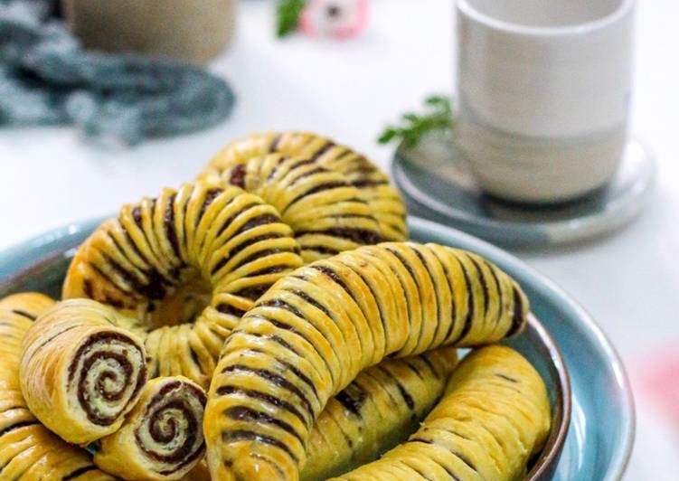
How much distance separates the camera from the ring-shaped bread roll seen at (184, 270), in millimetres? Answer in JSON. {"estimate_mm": 657}
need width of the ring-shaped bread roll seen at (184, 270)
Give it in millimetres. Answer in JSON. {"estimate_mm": 92}
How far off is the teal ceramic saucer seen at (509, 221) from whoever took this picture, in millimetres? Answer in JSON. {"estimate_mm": 834}
